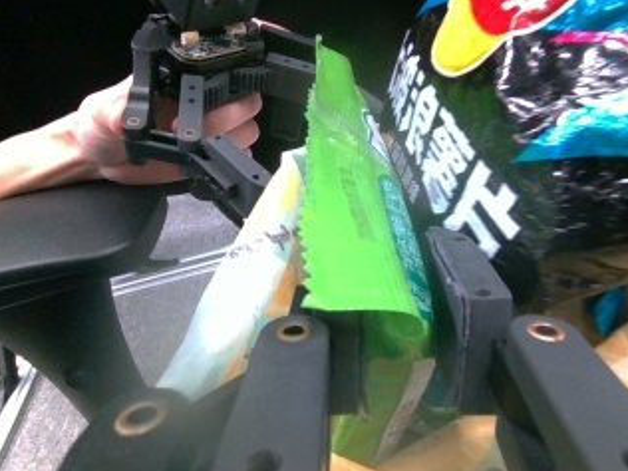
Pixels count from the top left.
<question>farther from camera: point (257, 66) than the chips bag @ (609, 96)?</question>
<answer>yes</answer>
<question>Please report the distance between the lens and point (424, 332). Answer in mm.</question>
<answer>79 millimetres</answer>
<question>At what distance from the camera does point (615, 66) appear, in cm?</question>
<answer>7.6 centimetres</answer>
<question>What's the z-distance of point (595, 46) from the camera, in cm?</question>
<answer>7.9 centimetres</answer>
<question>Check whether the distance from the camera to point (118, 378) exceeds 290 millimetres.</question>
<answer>yes</answer>
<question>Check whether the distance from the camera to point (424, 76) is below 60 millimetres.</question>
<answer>no</answer>
